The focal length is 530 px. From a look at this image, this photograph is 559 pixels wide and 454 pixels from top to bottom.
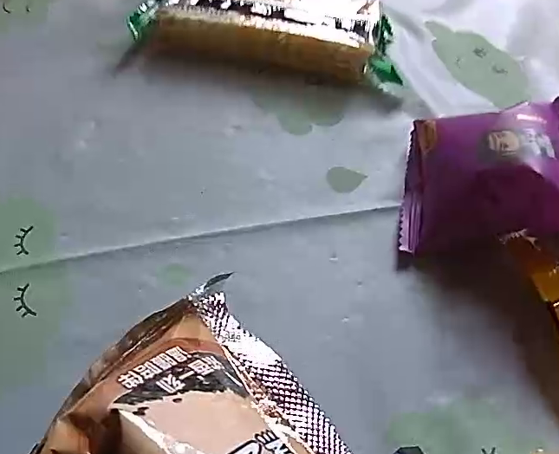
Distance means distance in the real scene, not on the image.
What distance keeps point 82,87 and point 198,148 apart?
0.058 metres

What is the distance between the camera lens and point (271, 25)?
19.8cm

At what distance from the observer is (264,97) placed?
19.5 centimetres

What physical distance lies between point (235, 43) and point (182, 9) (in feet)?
0.087

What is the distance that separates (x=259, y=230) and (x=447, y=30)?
6.29 inches

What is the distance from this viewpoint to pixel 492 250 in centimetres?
16.1

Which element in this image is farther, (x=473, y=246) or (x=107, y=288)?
(x=473, y=246)

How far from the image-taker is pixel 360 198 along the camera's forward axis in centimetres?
16.8

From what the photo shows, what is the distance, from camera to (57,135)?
0.571 feet

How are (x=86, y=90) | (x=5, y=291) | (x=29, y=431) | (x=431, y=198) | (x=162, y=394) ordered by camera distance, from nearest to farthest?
1. (x=162, y=394)
2. (x=29, y=431)
3. (x=5, y=291)
4. (x=431, y=198)
5. (x=86, y=90)

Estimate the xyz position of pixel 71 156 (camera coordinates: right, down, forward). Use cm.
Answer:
(-6.9, -2.5, 16.8)

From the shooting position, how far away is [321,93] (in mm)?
200

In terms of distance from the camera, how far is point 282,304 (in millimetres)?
142

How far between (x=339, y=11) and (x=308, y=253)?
0.114 m

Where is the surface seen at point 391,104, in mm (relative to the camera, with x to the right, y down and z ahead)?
(43, -48, 200)

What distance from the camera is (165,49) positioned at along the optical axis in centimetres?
20.9

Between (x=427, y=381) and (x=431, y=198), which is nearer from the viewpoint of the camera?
(x=427, y=381)
